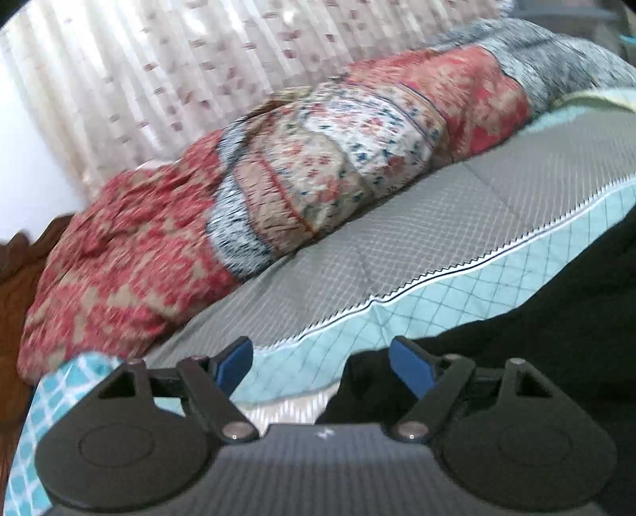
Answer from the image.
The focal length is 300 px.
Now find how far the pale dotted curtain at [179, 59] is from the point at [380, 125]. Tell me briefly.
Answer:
Roughly 33.2 inches in a straight line.
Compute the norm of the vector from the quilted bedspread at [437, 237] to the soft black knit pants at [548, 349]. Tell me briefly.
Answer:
About 8.7 inches apart.
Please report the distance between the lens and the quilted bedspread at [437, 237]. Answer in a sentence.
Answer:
It's about 14.5 inches away.
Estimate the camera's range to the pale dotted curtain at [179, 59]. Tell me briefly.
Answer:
Maybe 29.1 inches.
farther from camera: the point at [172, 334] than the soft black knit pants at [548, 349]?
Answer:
yes
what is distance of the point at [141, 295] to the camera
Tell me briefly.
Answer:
Around 19.6 inches.
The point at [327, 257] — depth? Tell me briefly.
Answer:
About 17.3 inches.
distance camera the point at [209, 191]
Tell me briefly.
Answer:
About 25.6 inches from the camera.
